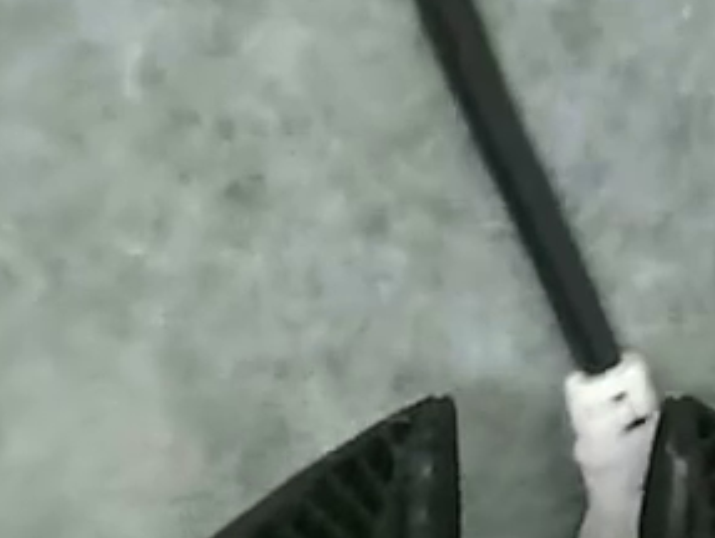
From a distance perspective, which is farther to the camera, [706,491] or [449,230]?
[449,230]

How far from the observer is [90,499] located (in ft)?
0.50

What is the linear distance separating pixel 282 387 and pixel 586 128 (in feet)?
0.17

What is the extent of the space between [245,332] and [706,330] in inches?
2.46

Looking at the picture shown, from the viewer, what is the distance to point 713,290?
150 millimetres

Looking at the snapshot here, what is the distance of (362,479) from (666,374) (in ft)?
0.19

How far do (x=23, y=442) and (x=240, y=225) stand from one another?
0.04m

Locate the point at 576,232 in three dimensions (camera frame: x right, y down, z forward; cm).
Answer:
(2.8, -0.5, 14.4)

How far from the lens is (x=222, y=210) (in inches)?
5.45

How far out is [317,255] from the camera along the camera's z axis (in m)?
0.14

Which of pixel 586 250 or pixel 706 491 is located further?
pixel 586 250

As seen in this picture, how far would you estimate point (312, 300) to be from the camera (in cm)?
14.5

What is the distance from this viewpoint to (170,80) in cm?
13.1

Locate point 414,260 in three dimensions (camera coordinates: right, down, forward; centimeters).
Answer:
(0.7, -0.1, 14.4)

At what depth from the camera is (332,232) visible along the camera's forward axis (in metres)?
0.14

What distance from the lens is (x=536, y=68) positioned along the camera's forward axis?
135 millimetres

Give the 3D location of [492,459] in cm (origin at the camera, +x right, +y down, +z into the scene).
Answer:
(1.9, 2.7, 15.8)

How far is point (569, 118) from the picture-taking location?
0.14 metres

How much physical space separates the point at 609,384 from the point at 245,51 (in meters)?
0.06
